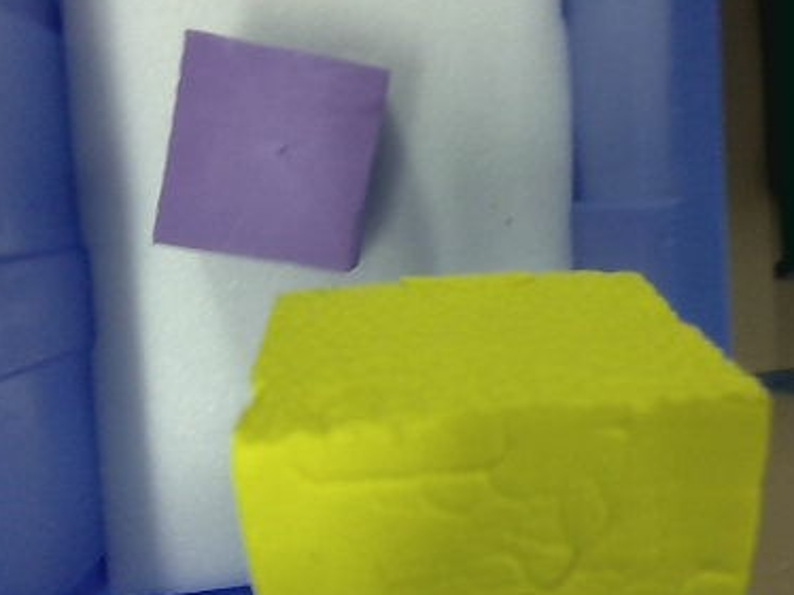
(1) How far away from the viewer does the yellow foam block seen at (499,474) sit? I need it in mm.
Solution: Approx. 111 mm.
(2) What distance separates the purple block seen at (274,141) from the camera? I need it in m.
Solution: Approx. 0.279 m.
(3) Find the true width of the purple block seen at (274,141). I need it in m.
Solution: Approx. 0.056 m.
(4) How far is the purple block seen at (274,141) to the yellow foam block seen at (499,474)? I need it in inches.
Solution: Approx. 7.2 in.
